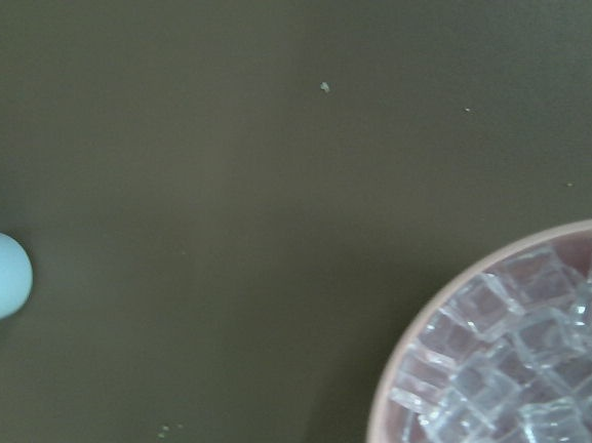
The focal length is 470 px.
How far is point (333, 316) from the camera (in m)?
0.29
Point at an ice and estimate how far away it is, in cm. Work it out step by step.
Pixel: (484, 312)
Endpoints: (467, 324), (504, 291)
Size in the image = sqrt((504 - 467)^2 + (324 - 291)^2) = 50 px
Real size: about 2.3 cm
Depth = focal length * real size / size in the image = 470 * 2.3 / 50 = 21.6 cm
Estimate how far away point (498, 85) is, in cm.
27.0
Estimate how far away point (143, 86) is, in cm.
30.6
